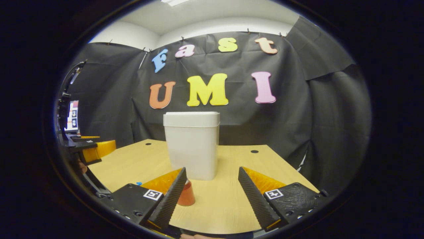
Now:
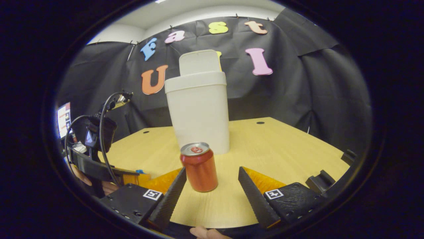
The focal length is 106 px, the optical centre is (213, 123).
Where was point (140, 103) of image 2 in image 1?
[146, 115]
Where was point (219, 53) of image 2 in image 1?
[225, 75]
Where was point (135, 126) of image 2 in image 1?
[139, 135]
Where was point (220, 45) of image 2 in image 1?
[227, 66]
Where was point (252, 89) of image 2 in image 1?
[253, 117]
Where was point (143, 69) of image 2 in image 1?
[152, 81]
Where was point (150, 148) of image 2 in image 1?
[149, 163]
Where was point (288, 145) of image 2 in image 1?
hidden
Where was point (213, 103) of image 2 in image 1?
[202, 142]
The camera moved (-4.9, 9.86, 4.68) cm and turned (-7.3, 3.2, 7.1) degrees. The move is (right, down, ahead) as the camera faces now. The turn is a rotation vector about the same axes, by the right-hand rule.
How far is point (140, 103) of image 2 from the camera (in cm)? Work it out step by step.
Match in image 1: (146, 115)
Lens distortion: too large to triangulate
Estimated depth ≈ 83.4 cm
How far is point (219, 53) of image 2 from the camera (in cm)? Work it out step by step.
Match in image 1: (225, 75)
Lens distortion: too large to triangulate
Estimated depth ≈ 67.6 cm
